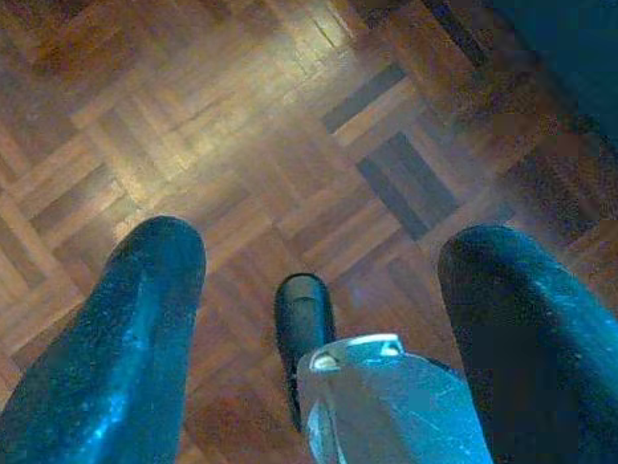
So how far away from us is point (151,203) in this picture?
Point (151,203) lies at roughly 26.7 inches from the camera.
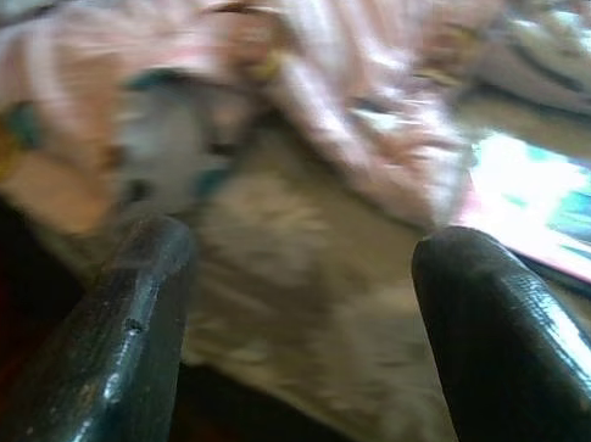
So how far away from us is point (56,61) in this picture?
Point (56,61) lies at roughly 16.8 inches from the camera.
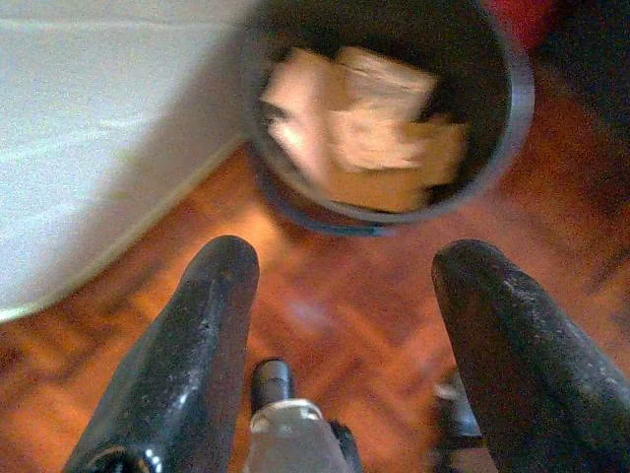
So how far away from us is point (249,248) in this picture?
Point (249,248) lies at roughly 4.0 inches from the camera.
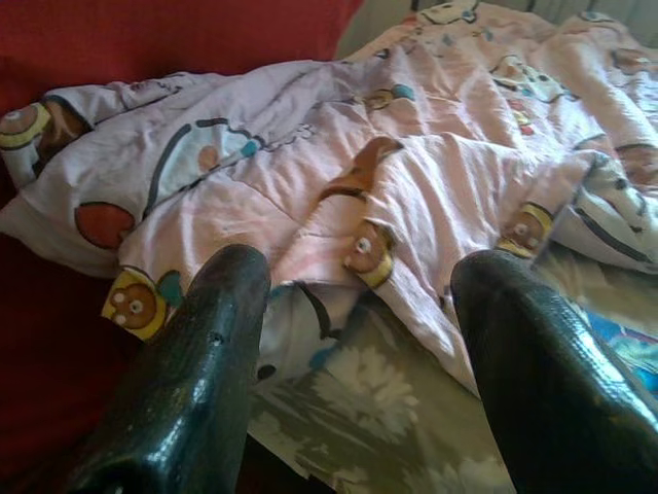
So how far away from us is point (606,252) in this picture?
Point (606,252) lies at roughly 19.2 inches from the camera.
